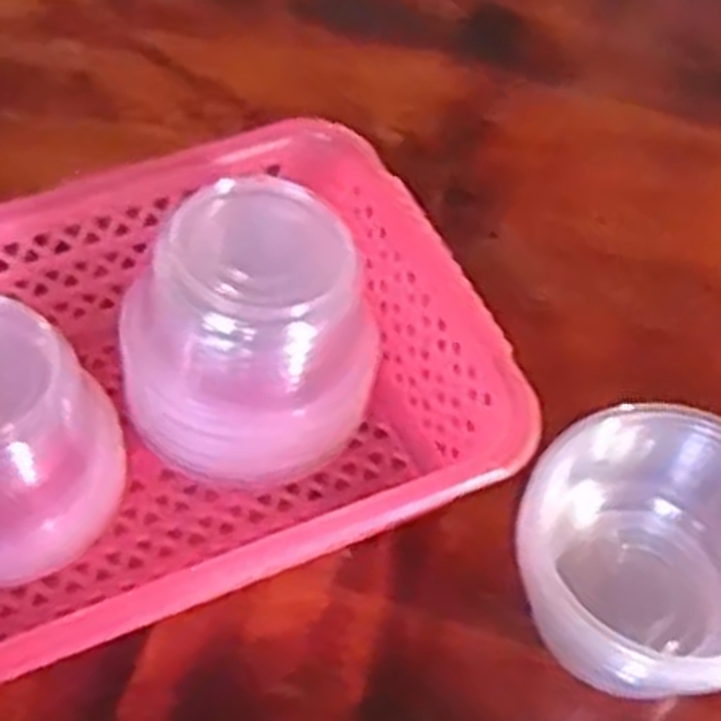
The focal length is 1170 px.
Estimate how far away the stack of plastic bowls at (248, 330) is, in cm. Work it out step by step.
Edges: (250, 175), (250, 487)
True span ≈ 14.1 cm
Span in the image = 487 - 175 = 312 px
Depth = focal length · true span / span in the image = 1170 · 14.1 / 312 = 52.9 cm
